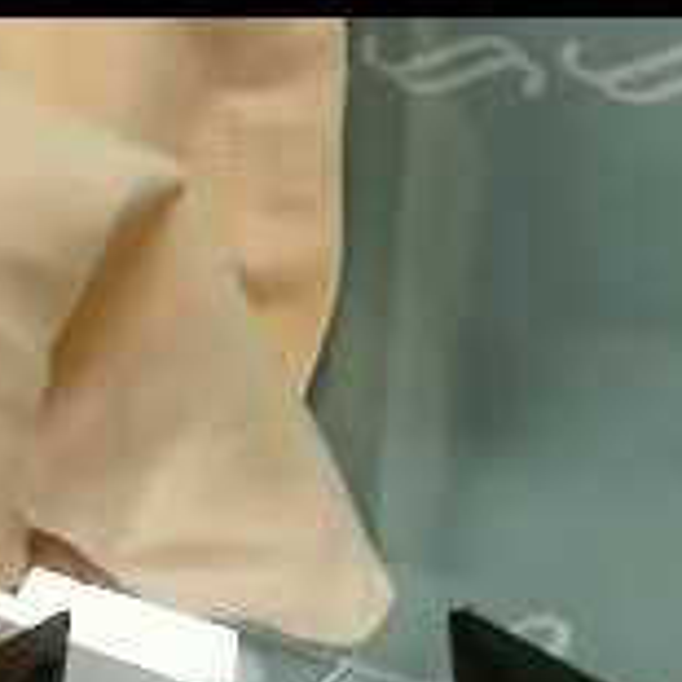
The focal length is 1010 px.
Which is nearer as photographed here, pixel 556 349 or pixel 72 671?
pixel 556 349

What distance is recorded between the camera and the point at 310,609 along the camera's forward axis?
0.207 m

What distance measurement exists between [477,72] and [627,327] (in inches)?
1.99

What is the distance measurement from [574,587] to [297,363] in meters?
0.068

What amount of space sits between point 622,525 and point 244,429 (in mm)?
71

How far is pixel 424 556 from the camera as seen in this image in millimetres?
201

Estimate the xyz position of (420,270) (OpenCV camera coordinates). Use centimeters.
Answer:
(1.5, -1.3, 19.2)

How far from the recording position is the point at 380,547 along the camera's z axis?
208 mm

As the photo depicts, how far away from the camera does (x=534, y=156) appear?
0.179 metres

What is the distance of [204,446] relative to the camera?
0.193 m

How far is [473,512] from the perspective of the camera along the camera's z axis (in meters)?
0.195

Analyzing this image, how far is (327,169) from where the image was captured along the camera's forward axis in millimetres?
196

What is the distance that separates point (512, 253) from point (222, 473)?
0.223 feet

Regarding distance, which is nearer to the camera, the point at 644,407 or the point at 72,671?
the point at 644,407

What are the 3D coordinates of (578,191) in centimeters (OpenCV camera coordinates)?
(4.0, -2.5, 17.7)

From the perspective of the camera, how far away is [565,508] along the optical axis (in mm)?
187

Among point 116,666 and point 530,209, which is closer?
point 530,209

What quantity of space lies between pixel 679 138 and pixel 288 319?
77mm

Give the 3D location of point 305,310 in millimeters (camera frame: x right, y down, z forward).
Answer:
(-7, -6, 202)

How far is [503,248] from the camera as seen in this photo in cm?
18.4
